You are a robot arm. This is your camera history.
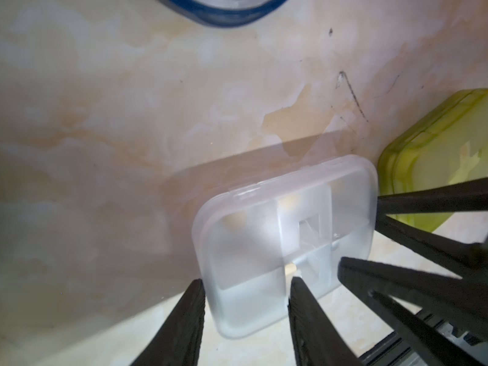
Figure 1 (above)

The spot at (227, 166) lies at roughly 3.6 inches from the camera.
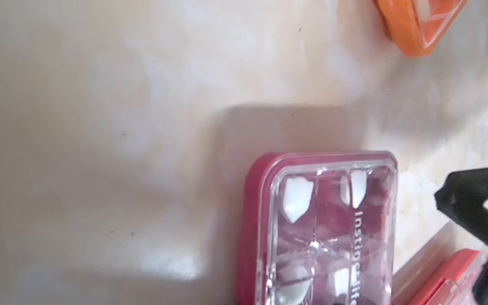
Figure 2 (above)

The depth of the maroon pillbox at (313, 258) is 4.1 inches.
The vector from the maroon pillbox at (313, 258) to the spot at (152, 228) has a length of 2.1 inches.
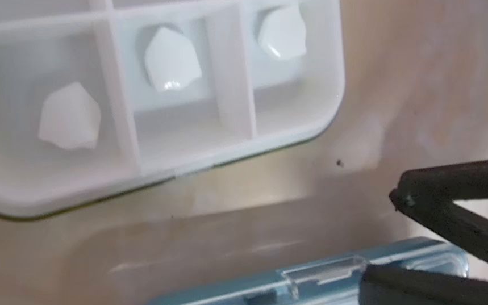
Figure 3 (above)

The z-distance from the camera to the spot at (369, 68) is 5.1 inches.
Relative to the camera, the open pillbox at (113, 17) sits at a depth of 2.9 inches.
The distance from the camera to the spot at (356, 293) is 4.6 inches.
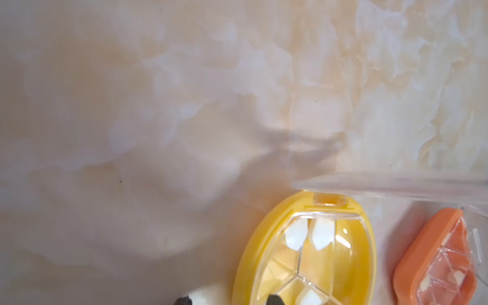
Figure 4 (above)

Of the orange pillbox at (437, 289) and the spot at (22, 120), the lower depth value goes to the spot at (22, 120).
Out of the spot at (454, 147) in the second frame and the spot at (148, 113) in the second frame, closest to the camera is the spot at (148, 113) in the second frame.
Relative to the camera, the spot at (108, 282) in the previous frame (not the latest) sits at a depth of 3.7 inches.
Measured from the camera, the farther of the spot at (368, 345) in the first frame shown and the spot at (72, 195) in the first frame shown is the spot at (368, 345) in the first frame shown.
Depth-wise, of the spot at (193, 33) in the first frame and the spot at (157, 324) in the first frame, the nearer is the spot at (193, 33) in the first frame.
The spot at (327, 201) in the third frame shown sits 5.1 inches from the camera.
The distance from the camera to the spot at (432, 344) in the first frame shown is 3.4 inches.
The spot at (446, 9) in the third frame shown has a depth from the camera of 5.7 inches.
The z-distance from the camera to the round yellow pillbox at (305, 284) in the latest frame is 4.7 inches.
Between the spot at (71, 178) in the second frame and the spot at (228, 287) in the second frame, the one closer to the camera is the spot at (71, 178) in the second frame.
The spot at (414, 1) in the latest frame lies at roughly 6.4 inches from the camera.
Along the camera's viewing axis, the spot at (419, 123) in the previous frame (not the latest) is 5.7 inches out.
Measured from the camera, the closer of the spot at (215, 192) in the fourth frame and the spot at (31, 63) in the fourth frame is the spot at (31, 63) in the fourth frame.
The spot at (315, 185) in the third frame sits 4.9 inches from the camera.
